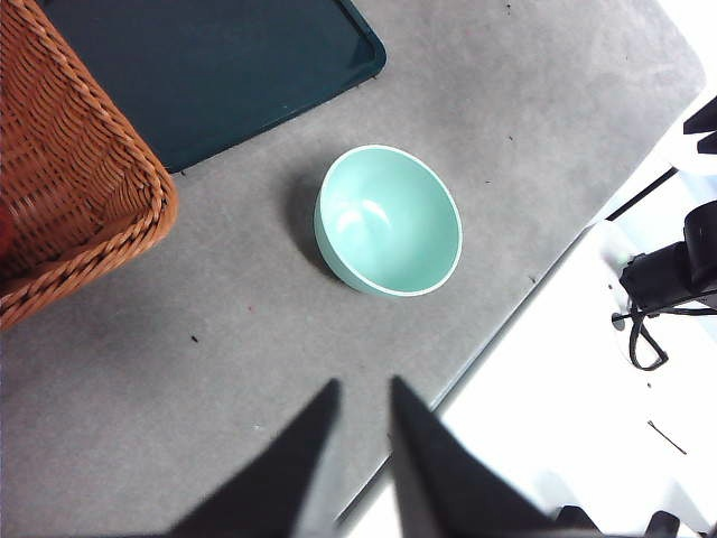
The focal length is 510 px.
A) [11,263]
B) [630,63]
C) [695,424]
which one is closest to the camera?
[11,263]

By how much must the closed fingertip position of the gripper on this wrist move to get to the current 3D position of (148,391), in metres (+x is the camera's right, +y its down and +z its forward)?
(-0.137, 0.046, 0.194)

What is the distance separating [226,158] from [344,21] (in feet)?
0.661

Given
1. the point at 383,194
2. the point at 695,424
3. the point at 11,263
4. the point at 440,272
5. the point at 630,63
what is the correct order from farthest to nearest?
the point at 630,63
the point at 695,424
the point at 383,194
the point at 440,272
the point at 11,263

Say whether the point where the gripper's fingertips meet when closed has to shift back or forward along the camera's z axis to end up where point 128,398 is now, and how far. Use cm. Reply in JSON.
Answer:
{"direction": "forward", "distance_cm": 18.8}

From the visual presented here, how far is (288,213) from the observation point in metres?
0.401

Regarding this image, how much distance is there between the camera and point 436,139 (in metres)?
0.500

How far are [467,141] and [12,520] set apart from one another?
466 millimetres

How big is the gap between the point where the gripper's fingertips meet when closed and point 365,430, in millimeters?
264

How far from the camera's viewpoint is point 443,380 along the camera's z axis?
41.4 cm

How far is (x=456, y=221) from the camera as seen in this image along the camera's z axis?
407 millimetres

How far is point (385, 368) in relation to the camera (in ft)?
1.298

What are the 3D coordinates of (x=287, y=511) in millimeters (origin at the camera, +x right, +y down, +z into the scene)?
(-11, 34, 71)

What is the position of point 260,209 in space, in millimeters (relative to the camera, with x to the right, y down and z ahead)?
(-82, -47, 391)

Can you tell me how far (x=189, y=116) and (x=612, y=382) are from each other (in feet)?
1.461

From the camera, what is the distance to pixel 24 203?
0.312 m

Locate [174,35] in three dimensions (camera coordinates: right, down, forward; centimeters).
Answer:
(-15.2, -18.5, 40.2)

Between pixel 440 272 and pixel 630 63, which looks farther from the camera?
pixel 630 63

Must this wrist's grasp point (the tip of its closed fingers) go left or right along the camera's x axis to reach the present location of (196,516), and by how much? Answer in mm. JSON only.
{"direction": "left", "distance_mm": 24}

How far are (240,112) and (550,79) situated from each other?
0.399 metres

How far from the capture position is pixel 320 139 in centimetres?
43.8

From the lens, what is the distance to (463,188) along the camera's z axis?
0.494 meters

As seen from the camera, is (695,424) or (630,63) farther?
(630,63)

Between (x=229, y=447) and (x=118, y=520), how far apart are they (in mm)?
71

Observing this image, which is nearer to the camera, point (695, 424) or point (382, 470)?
point (382, 470)

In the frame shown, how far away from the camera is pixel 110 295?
1.067 feet

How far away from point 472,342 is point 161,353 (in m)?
0.249
